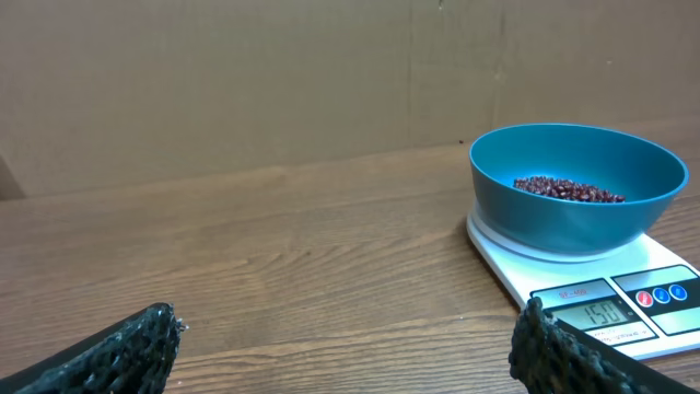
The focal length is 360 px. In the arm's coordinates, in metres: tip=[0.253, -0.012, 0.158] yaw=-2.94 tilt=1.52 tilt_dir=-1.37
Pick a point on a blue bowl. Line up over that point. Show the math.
Blue bowl: at (596, 157)
Going straight down, the gripper lands: below the picture
Offset right in the picture ≈ 0.250 m
Offset up in the picture ≈ 0.275 m
Picture right, in the arm's axes = (cos(yaw), sin(yaw)) = (cos(-2.94), sin(-2.94)) = (-0.980, -0.200)
Picture up, in the arm's axes = (-sin(yaw), cos(yaw)) = (0.200, -0.980)
Move = offset right * picture right + offset up * picture up = 0.250 * (-0.980, -0.200) + 0.275 * (0.200, -0.980) = (-0.190, -0.320) m
Target = tip + move = (0.253, -0.012) + (-0.190, -0.320) = (0.063, -0.332) m
Distance to move = sqrt((-0.190)^2 + (-0.320)^2) = 0.372 m
Lined up to begin with (within 0.02 m)? 0.372 >= 0.02, so no
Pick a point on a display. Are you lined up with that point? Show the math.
Display: at (598, 313)
Going straight down, the gripper lands: below the picture
Offset right in the picture ≈ 0.180 m
Offset up in the picture ≈ 0.127 m
Picture right, in the arm's axes = (cos(yaw), sin(yaw)) = (cos(-2.94), sin(-2.94)) = (-0.980, -0.200)
Picture up, in the arm's axes = (-sin(yaw), cos(yaw)) = (0.200, -0.980)
Move = offset right * picture right + offset up * picture up = 0.180 * (-0.980, -0.200) + 0.127 * (0.200, -0.980) = (-0.151, -0.160) m
Target = tip + move = (0.253, -0.012) + (-0.151, -0.160) = (0.102, -0.172) m
Distance to move = sqrt((-0.151)^2 + (-0.160)^2) = 0.220 m
Lined up (within 0.02 m)? 0.220 >= 0.02, so no
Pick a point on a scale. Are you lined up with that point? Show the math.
Scale: at (620, 291)
Going straight down, the gripper lands: below the picture
Offset right in the picture ≈ 0.208 m
Offset up in the picture ≈ 0.145 m
Picture right, in the arm's axes = (cos(yaw), sin(yaw)) = (cos(-2.94), sin(-2.94)) = (-0.980, -0.200)
Picture up, in the arm's axes = (-sin(yaw), cos(yaw)) = (0.200, -0.980)
Move = offset right * picture right + offset up * picture up = 0.208 * (-0.980, -0.200) + 0.145 * (0.200, -0.980) = (-0.175, -0.184) m
Target = tip + move = (0.253, -0.012) + (-0.175, -0.184) = (0.078, -0.196) m
Distance to move = sqrt((-0.175)^2 + (-0.184)^2) = 0.254 m
Lined up (within 0.02 m)? 0.254 >= 0.02, so no
